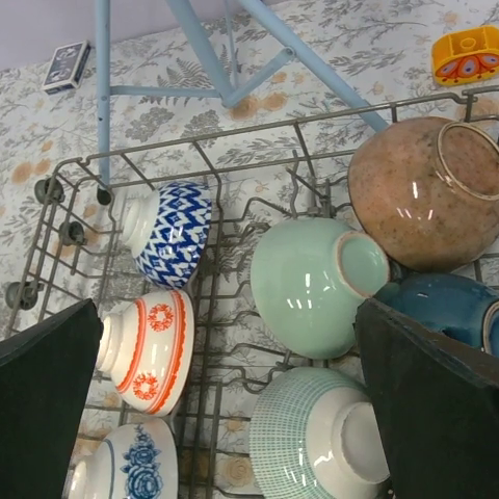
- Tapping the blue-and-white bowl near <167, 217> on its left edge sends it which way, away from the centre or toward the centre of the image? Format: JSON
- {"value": "toward the centre"}
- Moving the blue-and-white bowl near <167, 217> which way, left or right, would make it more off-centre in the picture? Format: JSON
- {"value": "left"}
